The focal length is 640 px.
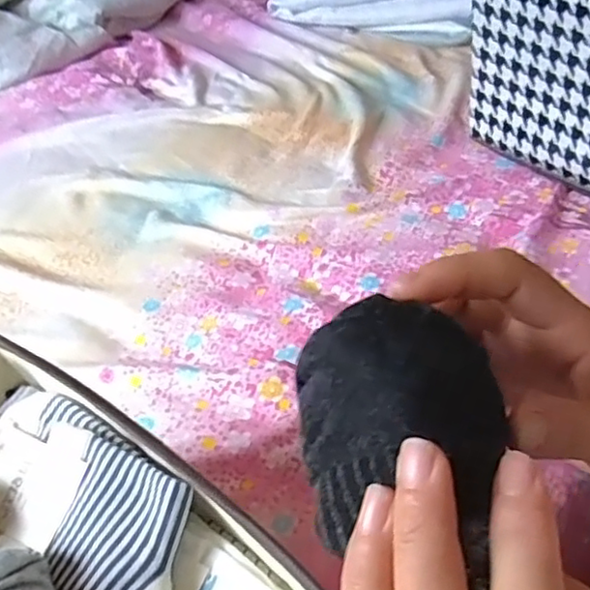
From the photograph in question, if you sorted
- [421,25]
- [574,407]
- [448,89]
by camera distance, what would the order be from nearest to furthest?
[574,407] → [448,89] → [421,25]

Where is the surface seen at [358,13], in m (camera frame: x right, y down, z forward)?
(0.101, -0.390, 0.968)

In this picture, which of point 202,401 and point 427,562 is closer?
point 427,562

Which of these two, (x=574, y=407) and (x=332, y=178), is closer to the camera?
(x=574, y=407)

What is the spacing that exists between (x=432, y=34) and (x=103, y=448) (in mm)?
800

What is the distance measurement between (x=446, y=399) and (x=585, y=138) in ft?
1.679

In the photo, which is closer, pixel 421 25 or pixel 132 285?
pixel 132 285

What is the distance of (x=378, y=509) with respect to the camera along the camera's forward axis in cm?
15.4

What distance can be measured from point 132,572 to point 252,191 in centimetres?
49.6

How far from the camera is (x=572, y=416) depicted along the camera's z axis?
190 millimetres

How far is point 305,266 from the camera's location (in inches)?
23.80

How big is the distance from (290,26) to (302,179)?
385 mm

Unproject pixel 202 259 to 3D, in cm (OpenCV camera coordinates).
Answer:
(-8.1, -2.8, 63.6)

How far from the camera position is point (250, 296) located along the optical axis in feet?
1.922

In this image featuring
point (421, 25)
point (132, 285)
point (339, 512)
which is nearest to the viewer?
point (339, 512)

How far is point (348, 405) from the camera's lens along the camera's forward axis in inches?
6.73

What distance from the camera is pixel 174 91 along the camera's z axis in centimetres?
92.0

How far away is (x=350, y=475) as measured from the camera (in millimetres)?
170

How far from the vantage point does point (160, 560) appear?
264 mm

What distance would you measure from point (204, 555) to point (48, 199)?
22.85 inches

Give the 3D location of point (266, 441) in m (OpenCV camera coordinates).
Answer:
(-0.018, 0.107, 0.458)

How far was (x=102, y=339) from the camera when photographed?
0.588m

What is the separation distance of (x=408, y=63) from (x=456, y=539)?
0.816m
